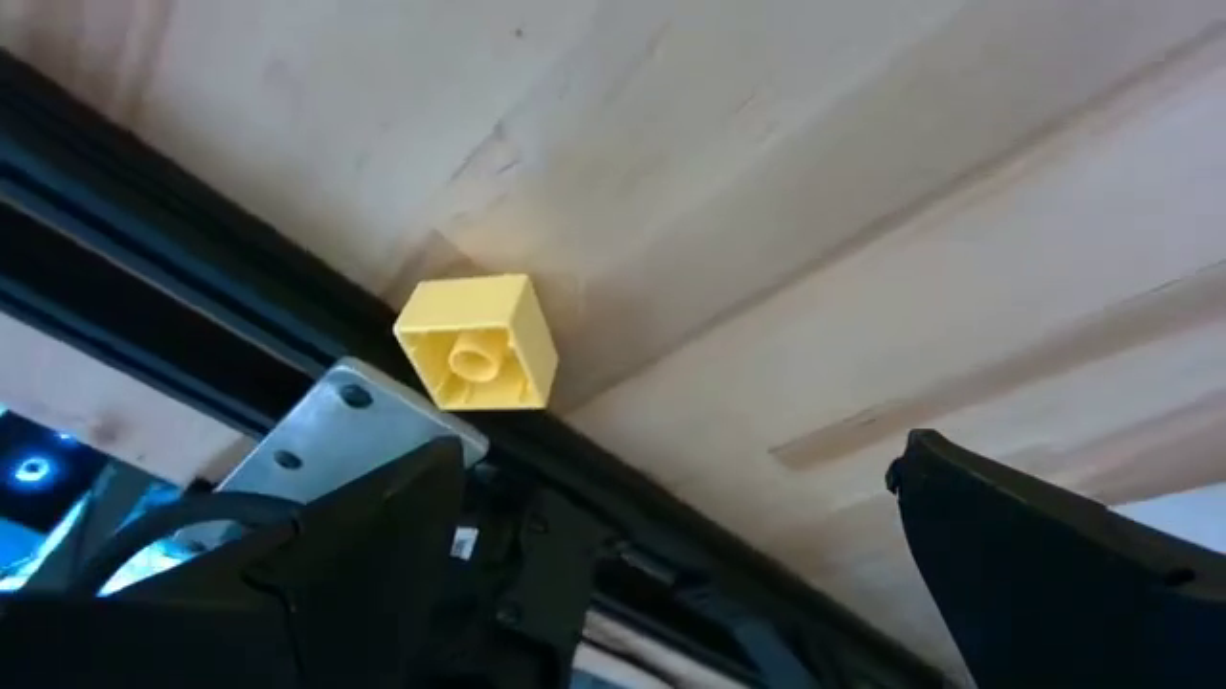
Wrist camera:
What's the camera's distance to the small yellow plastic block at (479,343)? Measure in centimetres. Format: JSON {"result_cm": 15.8}
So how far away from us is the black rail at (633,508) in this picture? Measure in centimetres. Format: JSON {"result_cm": 21.4}
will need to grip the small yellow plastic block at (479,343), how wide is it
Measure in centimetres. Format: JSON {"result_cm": 3.9}
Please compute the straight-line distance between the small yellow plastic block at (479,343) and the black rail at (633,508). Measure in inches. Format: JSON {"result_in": 3.5}
